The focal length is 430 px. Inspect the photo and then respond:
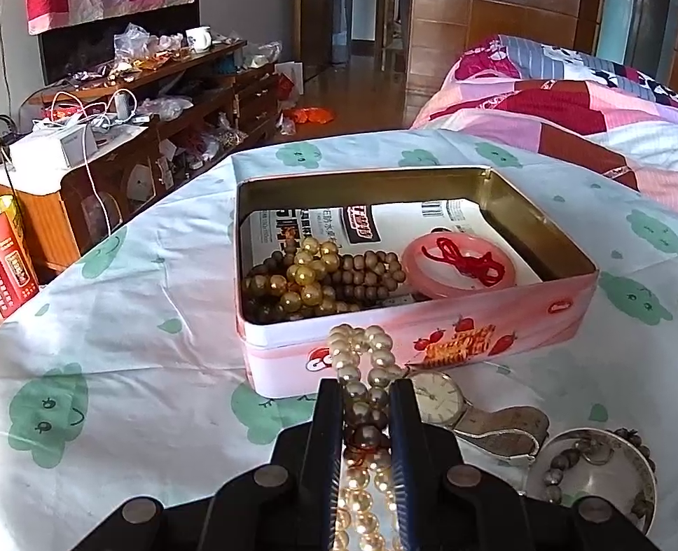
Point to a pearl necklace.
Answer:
(365, 352)

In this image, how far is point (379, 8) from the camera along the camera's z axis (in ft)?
13.171

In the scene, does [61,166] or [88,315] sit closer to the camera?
[88,315]

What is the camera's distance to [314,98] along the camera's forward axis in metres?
2.843

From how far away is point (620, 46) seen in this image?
2.733 metres

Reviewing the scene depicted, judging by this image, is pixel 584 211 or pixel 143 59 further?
pixel 143 59

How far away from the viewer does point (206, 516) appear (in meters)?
0.068

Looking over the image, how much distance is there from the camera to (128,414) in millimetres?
176

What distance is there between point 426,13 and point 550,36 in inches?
35.44

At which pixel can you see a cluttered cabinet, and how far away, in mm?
[148,114], 1176 mm

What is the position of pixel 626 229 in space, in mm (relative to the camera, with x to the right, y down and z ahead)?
(261, -43, 328)

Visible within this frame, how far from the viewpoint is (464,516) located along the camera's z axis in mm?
68

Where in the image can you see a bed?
[673, 149]

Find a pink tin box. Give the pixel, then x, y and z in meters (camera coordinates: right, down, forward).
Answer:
(505, 321), at (0.083, 0.023, 0.205)

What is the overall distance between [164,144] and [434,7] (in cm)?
224.7

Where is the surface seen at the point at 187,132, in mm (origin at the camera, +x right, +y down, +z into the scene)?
(-586, -547, 1522)

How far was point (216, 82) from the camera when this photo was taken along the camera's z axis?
161.9 centimetres

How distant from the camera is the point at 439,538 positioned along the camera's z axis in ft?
0.204

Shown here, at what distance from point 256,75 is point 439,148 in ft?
5.392

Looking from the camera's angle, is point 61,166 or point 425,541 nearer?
point 425,541

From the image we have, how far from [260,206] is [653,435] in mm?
291

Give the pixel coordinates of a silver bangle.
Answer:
(648, 489)

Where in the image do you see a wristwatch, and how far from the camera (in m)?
(445, 401), 0.191 m
